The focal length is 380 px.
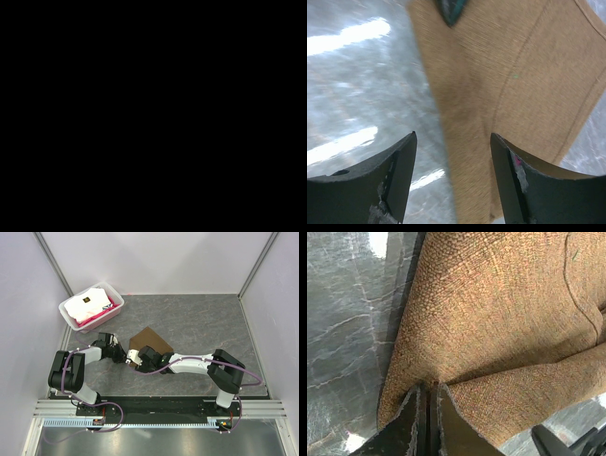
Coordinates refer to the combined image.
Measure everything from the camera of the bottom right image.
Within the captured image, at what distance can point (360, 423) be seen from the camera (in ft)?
0.457

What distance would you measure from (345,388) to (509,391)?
0.086m

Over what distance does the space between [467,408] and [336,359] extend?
0.232 feet

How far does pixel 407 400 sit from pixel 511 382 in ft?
0.246

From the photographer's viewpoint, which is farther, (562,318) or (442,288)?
(562,318)

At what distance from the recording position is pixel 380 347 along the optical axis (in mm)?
126

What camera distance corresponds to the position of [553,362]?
0.755 ft

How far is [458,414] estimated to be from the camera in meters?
0.109

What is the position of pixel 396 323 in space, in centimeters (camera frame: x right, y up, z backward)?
(-2.0, 0.7, -12.5)

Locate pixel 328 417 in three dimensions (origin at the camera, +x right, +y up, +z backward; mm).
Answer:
(-43, -25, -125)

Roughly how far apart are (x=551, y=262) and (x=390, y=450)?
0.391ft

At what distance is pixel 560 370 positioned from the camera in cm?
21.1

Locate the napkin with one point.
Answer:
(544, 258)

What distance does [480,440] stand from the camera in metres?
0.090

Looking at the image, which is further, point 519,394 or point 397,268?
point 519,394

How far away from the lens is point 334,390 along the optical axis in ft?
0.395

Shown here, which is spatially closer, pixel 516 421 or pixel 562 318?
pixel 516 421

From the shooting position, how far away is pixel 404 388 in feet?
0.459
